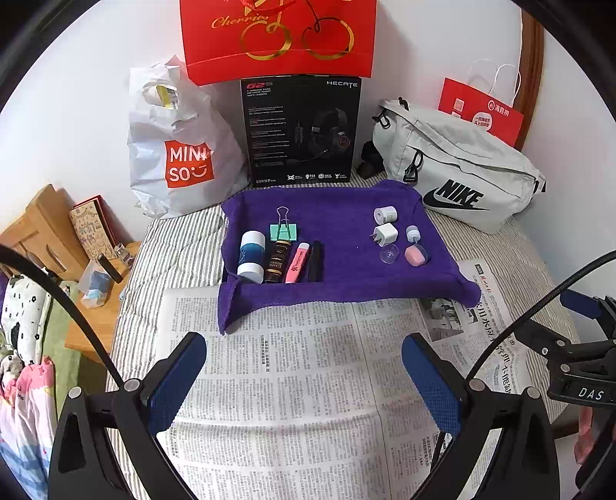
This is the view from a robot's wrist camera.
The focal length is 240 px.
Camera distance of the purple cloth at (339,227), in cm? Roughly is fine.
39

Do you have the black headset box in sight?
Yes.

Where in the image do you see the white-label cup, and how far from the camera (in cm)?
White-label cup not visible.

